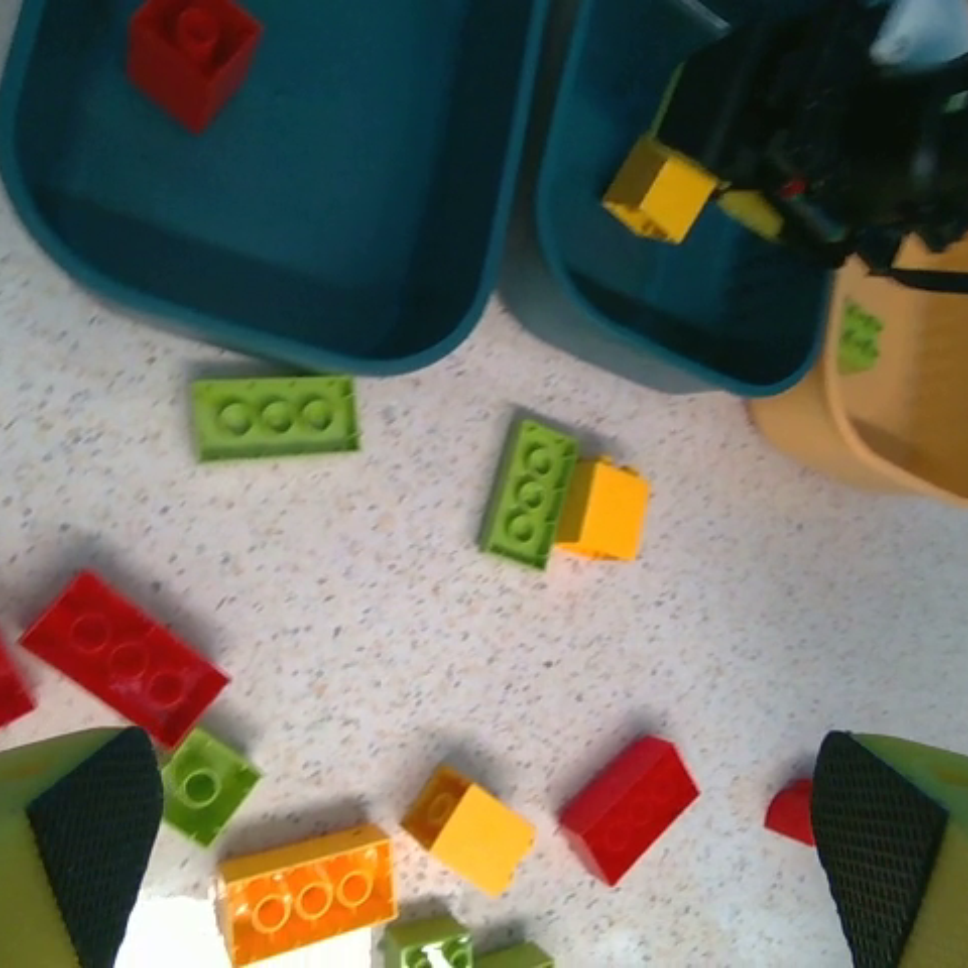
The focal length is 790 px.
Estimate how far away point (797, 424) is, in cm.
39.3
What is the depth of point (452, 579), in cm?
34.8
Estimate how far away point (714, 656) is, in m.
0.413
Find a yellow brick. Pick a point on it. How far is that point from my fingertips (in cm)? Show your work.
Where the fingertips would meet: at (484, 771), depth ~ 9.3 cm
Yellow brick: at (458, 821), depth ~ 30.9 cm
Ahead = object depth - fingertip depth = 30.9 - 9.3 = 21.6 cm
Right of the fingertips ~ -0.7 cm
Down from the fingertips ~ 10.0 cm
Straight-line distance = sqrt(ahead**2 + right**2 + down**2) = sqrt(21.6**2 + (-0.7)**2 + 10.0**2) = 23.8 cm
